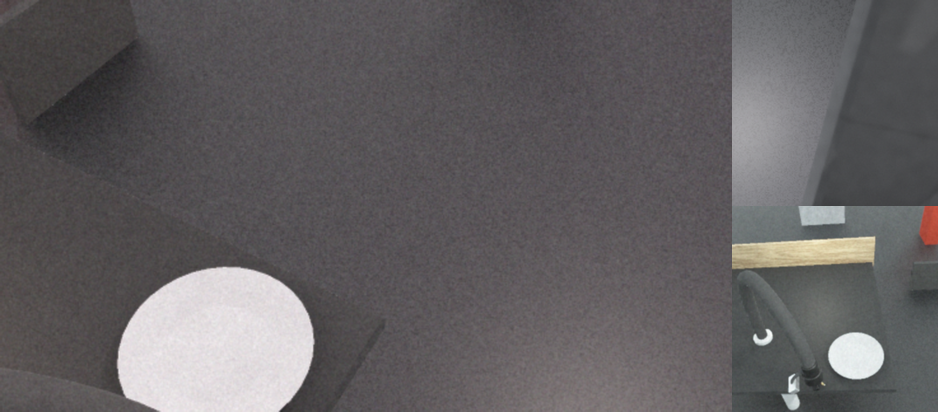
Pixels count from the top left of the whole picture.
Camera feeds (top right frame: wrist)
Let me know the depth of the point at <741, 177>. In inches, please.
Its depth is about 40.5 in.

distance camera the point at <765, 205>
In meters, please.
Roughly 1.081 m.

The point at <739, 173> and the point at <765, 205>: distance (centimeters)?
~15.5 cm

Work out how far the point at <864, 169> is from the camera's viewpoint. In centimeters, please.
8.3 cm, roughly.

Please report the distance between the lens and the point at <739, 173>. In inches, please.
About 40.3 in.

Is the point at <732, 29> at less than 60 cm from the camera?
no

